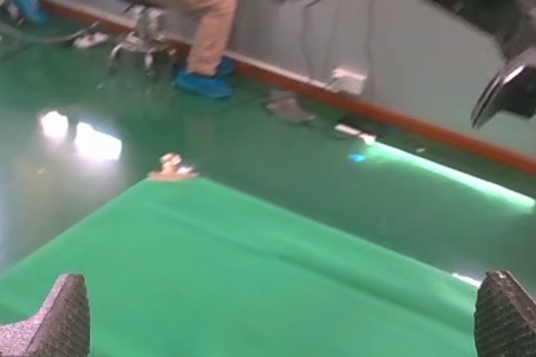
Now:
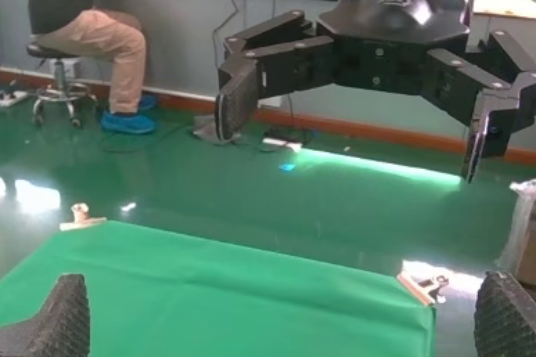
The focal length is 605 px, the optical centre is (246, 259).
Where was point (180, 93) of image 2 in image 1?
[260, 63]
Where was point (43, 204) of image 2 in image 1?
[104, 151]
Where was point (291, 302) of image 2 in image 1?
[388, 300]
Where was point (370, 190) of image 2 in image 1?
[439, 196]
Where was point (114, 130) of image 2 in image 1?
[187, 90]
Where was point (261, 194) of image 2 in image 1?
[326, 180]
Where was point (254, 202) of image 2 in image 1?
[318, 187]
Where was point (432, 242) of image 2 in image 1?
[497, 262]
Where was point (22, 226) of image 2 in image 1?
[84, 169]
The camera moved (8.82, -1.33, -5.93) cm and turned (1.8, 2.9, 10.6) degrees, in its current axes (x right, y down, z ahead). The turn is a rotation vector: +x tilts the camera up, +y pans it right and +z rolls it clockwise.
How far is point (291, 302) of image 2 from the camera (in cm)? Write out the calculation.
In image 1: (388, 300)
Lens distortion: small
With the camera's turn undone = (388, 300) rotated by (-1.8, -2.9, -10.6) degrees = (363, 295)
Parallax in x = 363 - 291 = 72 px
Pixels from centre = 363 - 246 = 117 px
Depth = (focal length · move right - pixels from centre · move ahead) / parallax = (605 · 8.82 - 117 · (-5.93)) / 72 = (5336.1 - (-693.81)) / 72 = 6029.91 / 72 = 83.7 cm
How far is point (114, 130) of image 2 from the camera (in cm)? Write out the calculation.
In image 1: (187, 90)
Lens distortion: small
With the camera's turn undone = (187, 90) rotated by (-1.8, -2.9, -10.6) degrees = (128, 126)
Parallax in x = 128 - 114 = 14 px
Pixels from centre = 128 - 246 = -118 px
Depth = (focal length · move right - pixels from centre · move ahead) / parallax = (605 · 8.82 - (-118) · (-5.93)) / 14 = (5336.1 - 699.74) / 14 = 4636.36 / 14 = 331.2 cm
